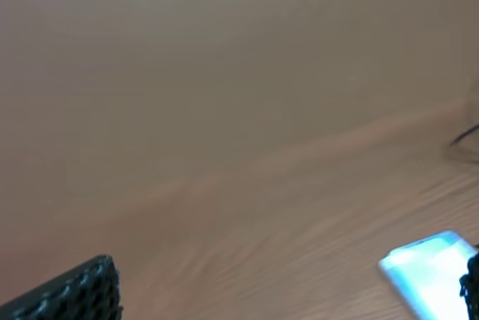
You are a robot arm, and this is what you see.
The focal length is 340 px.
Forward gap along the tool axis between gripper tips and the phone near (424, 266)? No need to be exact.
167 mm
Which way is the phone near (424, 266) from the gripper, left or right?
right
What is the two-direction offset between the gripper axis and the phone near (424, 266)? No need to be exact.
right by 133 mm; down by 162 mm
